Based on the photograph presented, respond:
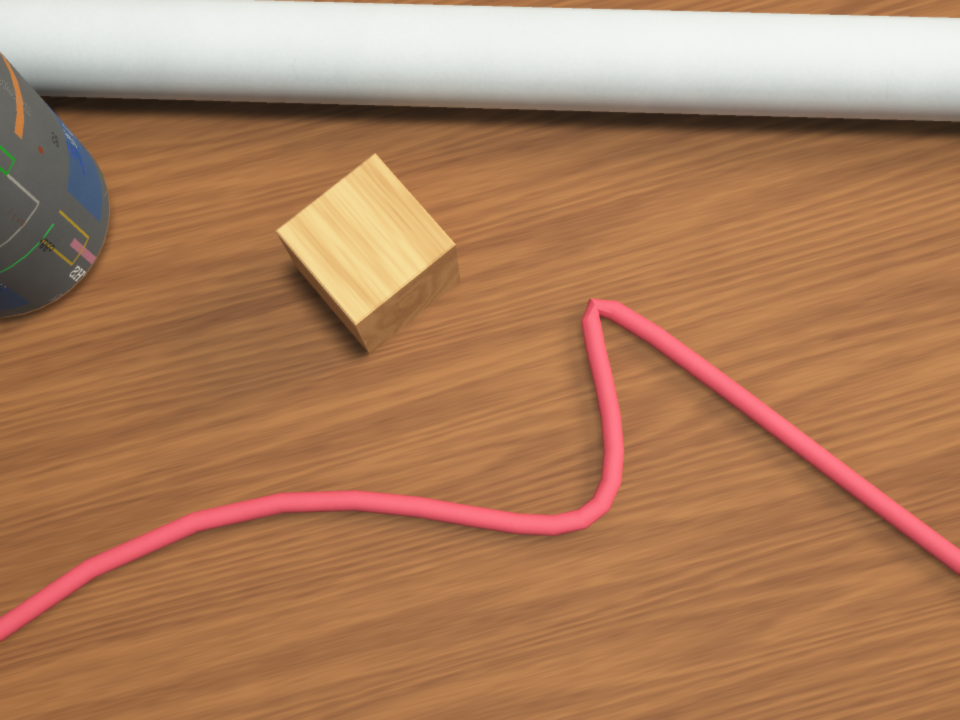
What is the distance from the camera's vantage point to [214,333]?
28.9cm

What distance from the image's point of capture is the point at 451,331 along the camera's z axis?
288 mm

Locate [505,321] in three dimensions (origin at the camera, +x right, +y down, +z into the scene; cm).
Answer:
(0.6, -1.0, 28.8)

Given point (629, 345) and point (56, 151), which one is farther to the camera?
point (629, 345)

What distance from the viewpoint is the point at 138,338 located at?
28.9 centimetres

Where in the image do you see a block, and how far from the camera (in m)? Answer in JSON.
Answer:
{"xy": [372, 252], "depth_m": 0.262}

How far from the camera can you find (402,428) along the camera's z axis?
28.2 centimetres

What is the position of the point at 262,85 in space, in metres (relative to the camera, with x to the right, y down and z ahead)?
(-0.054, -0.068, 0.284)

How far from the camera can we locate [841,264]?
0.950 feet

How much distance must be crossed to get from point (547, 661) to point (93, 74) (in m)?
0.181

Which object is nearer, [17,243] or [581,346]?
[17,243]

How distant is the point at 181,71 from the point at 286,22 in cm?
2.9

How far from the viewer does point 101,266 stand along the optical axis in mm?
293

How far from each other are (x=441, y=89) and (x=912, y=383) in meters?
0.137

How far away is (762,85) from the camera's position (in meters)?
0.278

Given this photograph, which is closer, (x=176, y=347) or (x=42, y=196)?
(x=42, y=196)

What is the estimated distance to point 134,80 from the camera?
0.285 m

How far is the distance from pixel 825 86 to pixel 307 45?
4.97 inches
